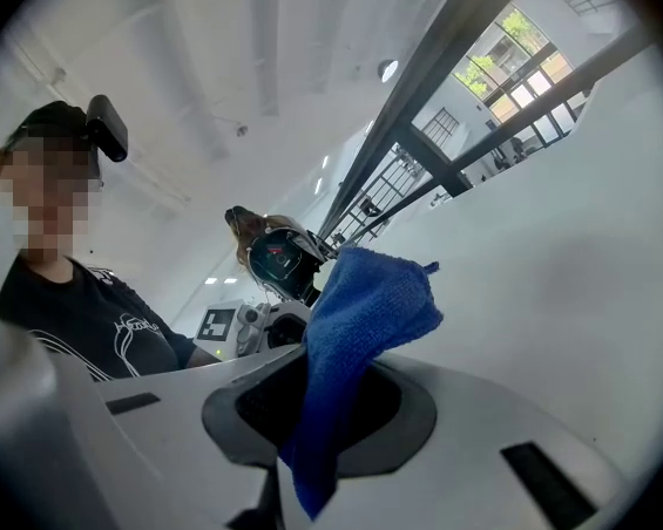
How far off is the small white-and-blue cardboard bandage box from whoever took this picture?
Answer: Small white-and-blue cardboard bandage box not found.
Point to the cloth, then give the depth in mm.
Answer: (354, 323), 82 millimeters
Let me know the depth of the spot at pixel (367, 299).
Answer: Around 88 millimeters.
